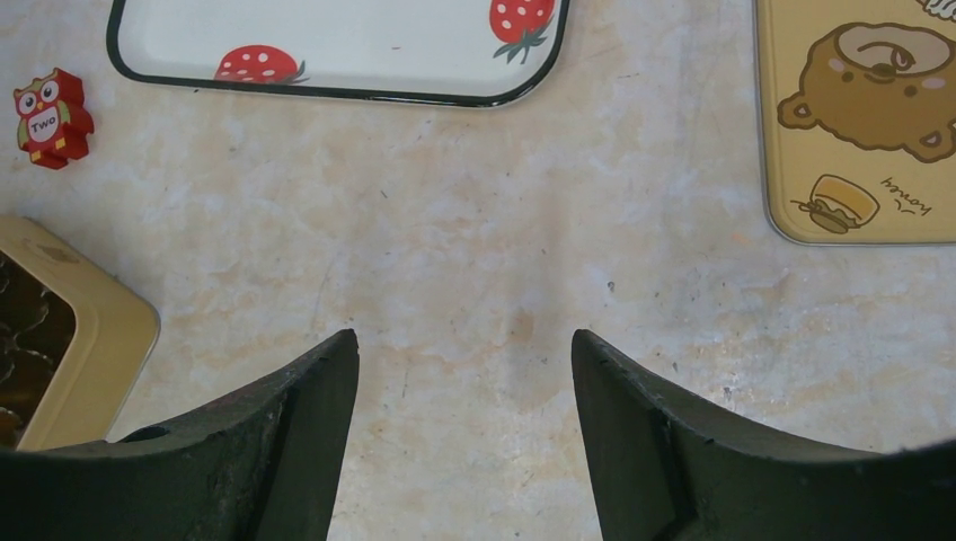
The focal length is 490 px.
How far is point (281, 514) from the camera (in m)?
0.09
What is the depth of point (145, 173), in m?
0.37
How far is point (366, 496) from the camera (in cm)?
30.5
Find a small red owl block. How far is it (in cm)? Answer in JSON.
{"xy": [54, 126], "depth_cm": 37.7}
